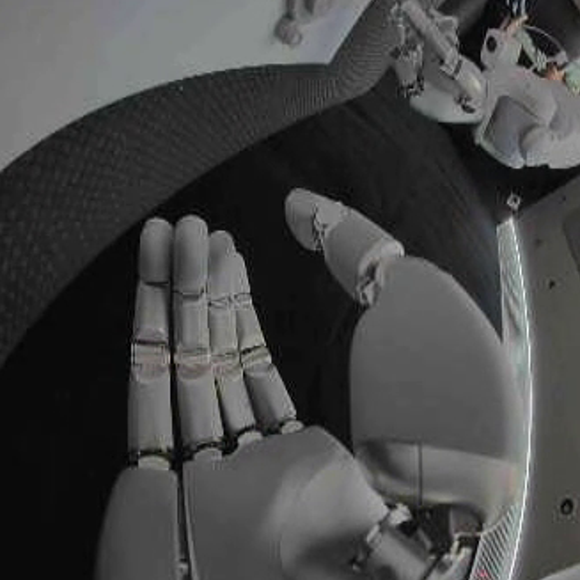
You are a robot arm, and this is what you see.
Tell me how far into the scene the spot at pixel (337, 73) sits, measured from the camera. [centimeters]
35.1 centimeters
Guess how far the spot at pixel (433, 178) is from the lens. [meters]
1.406 meters
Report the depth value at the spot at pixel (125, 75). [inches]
3.9 inches
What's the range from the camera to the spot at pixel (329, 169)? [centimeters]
91.6 centimeters
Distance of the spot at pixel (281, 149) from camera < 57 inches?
yep
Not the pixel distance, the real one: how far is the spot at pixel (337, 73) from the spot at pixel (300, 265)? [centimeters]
46.0 centimeters
